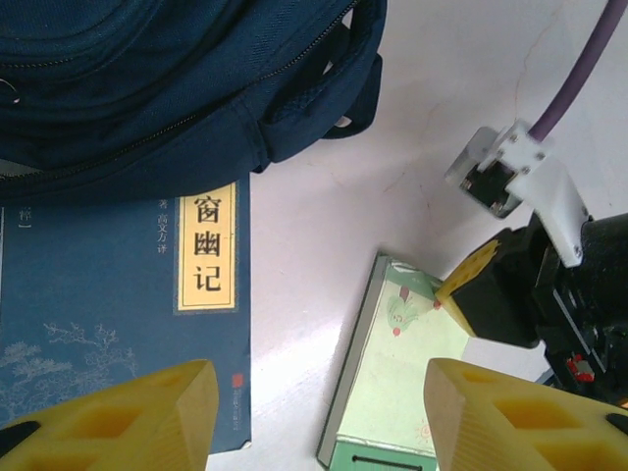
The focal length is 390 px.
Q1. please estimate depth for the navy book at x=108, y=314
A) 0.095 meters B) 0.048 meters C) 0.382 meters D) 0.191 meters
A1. D)

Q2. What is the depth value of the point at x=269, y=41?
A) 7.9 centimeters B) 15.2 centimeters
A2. B)

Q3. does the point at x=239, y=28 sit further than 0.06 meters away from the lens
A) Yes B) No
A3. A)

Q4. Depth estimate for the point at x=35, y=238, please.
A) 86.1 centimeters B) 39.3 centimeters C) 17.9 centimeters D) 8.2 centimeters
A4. C)

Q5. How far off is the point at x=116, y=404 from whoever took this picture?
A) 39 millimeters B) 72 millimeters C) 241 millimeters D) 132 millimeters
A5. B)

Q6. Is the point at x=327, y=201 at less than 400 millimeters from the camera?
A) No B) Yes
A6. B)

